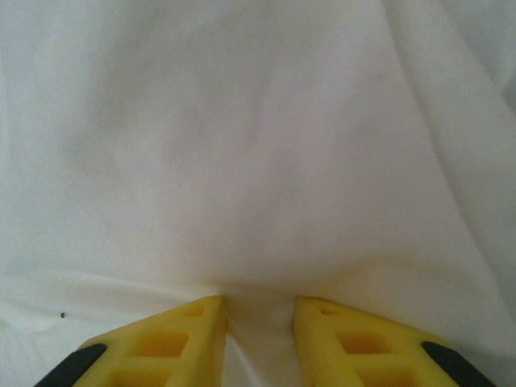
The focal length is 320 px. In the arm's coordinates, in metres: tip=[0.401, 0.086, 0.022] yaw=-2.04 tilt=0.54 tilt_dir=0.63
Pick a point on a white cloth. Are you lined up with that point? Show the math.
White cloth: at (260, 153)
Where the gripper would land: (262, 309)
Error right in the picture ≈ -0.003 m
Error up in the picture ≈ 0.046 m
Picture right, in the arm's axes = (cos(yaw), sin(yaw)) = (cos(-2.04), sin(-2.04)) = (-0.452, -0.892)
Picture up, in the arm's axes = (-sin(yaw), cos(yaw)) = (0.892, -0.452)
Move = error right · picture right + error up · picture up = -0.003 · (-0.452, -0.892) + 0.046 · (0.892, -0.452) = (0.042, -0.018) m
Target = tip + move = (0.401, 0.086) + (0.042, -0.018) = (0.443, 0.068) m
Length of the move = √(0.042² + (-0.018)²) = 0.046 m
Lined up (within 0.02 m)? 0.046 ≥ 0.02, so no
